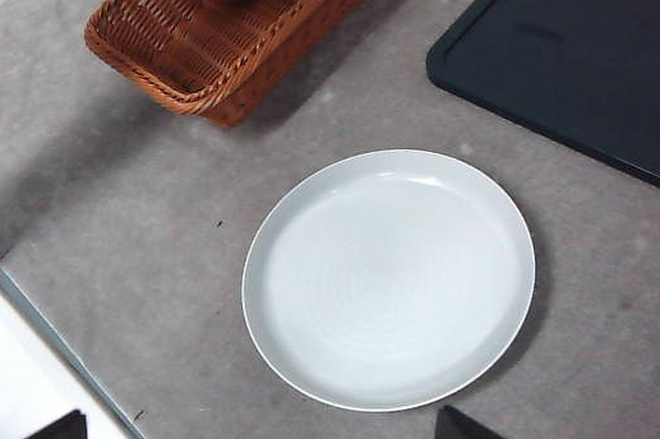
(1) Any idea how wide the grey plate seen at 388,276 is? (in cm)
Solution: about 18.5 cm
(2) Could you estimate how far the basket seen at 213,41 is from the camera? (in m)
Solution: about 0.535 m
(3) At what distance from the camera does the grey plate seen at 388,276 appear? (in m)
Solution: about 0.381 m
